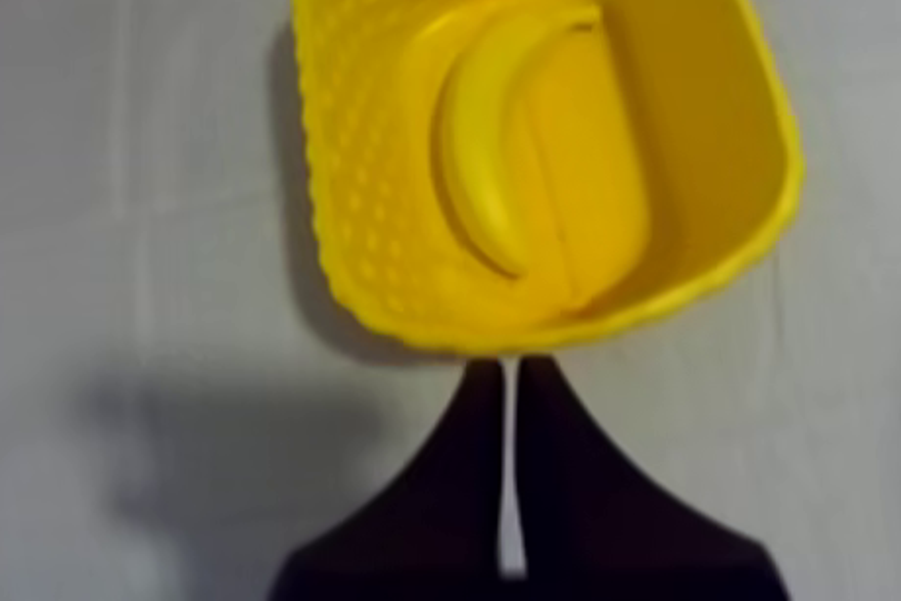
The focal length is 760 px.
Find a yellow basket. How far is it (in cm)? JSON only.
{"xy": [555, 147], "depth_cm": 40.1}
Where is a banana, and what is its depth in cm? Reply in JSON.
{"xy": [480, 92], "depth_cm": 39.6}
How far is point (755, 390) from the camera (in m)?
0.365
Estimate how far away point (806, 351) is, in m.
0.368
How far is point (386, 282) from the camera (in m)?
0.321
